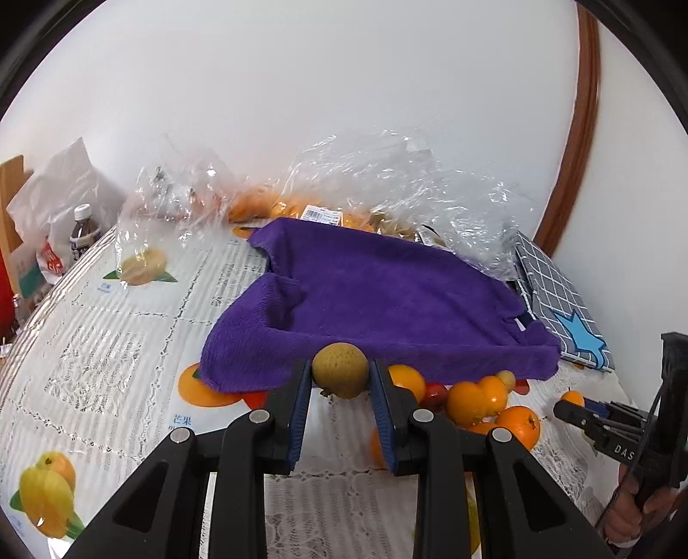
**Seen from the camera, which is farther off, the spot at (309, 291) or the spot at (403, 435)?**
the spot at (309, 291)

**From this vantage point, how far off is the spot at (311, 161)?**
15 inches

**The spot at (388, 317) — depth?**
10 inches

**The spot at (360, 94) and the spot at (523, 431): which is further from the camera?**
the spot at (360, 94)

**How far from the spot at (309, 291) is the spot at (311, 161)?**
10 inches

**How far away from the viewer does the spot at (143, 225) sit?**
9 inches

